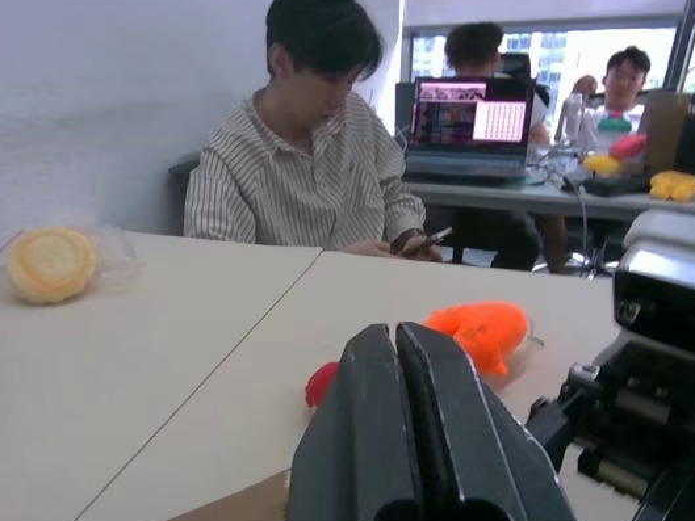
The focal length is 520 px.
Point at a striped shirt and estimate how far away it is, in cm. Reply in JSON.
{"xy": [259, 190], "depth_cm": 100.7}
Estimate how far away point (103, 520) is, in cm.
33.5
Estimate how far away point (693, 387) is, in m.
0.200
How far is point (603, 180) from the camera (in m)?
1.223
